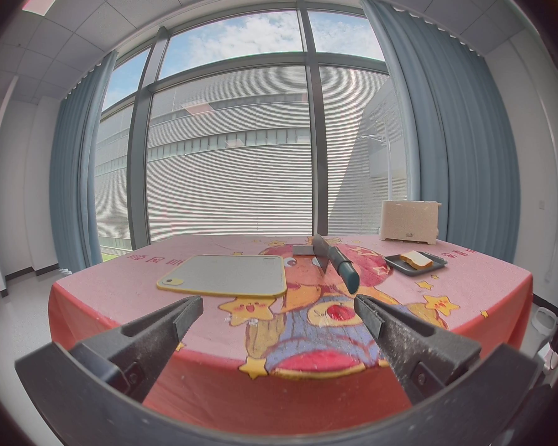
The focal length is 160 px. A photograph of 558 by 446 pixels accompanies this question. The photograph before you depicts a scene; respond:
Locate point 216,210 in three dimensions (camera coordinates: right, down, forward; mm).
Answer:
(-441, -90, 1119)

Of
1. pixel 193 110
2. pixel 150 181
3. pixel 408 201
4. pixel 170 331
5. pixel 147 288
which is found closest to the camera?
pixel 170 331

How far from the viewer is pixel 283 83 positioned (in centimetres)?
93.3

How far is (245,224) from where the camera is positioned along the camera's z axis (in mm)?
1117

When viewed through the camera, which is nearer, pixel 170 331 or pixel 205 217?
pixel 170 331

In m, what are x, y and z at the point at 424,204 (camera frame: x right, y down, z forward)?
(0.536, -0.067, 0.486)

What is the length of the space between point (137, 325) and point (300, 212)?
105.2cm

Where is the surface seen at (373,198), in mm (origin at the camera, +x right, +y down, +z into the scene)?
(613, -160, 980)

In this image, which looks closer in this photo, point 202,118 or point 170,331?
point 170,331

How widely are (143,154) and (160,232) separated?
0.703 metres

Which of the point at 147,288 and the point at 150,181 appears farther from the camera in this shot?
the point at 150,181

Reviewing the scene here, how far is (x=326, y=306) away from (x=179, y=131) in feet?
4.736

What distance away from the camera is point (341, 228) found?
3.362ft

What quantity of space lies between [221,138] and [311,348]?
122.9 cm

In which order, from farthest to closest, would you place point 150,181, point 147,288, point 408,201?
point 150,181 → point 408,201 → point 147,288

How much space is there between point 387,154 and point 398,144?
12.5 centimetres

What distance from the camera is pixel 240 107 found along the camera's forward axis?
986mm

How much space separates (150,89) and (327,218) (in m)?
1.872

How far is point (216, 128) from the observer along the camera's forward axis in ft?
3.359

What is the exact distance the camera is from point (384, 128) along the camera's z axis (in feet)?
2.945

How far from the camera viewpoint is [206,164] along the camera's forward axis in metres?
1.071

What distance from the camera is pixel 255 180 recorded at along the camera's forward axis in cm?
106.5

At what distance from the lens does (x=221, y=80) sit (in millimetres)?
954
